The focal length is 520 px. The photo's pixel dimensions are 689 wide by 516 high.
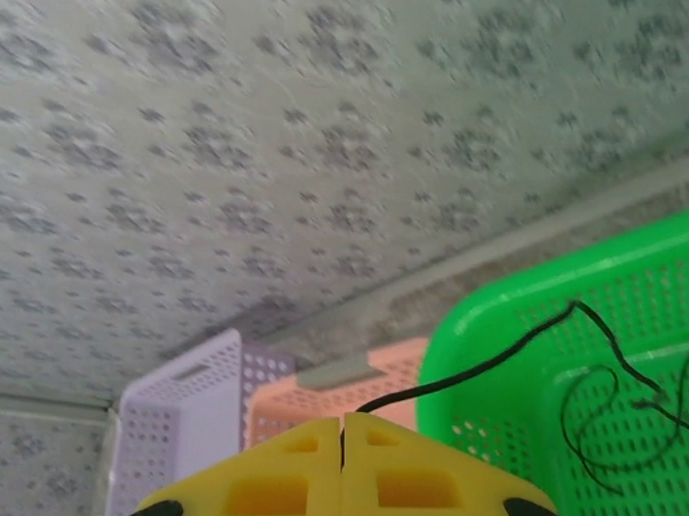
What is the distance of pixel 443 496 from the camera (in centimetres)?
7.2

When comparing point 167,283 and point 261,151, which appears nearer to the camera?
point 261,151

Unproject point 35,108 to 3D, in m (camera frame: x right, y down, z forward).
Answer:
(-0.184, -0.089, 0.302)

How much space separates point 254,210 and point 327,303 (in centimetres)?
19.4

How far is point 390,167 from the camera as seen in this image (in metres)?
0.368

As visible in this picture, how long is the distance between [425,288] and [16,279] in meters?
0.390

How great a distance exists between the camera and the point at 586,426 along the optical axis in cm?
33.5

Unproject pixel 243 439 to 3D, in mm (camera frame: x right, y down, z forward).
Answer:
(-90, 162, 467)

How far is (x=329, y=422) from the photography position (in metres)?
0.087

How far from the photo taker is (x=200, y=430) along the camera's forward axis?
0.651 metres

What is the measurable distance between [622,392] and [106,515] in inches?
21.98

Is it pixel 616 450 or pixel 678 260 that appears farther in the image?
pixel 616 450

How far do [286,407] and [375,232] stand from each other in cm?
18.0

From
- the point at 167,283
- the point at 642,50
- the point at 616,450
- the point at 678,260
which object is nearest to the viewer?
the point at 678,260

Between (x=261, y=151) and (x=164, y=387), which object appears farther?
(x=164, y=387)

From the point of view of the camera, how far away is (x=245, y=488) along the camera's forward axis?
0.236 feet

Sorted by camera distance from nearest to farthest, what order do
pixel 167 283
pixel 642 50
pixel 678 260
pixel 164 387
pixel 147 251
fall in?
pixel 678 260, pixel 642 50, pixel 147 251, pixel 167 283, pixel 164 387

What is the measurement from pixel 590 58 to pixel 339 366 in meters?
0.266

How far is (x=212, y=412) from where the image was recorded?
64.3 cm

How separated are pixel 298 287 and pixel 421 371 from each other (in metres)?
0.229

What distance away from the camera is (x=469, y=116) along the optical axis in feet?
1.067

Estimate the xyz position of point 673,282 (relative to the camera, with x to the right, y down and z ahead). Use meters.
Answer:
(0.170, 0.012, 0.270)

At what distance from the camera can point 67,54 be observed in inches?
10.58
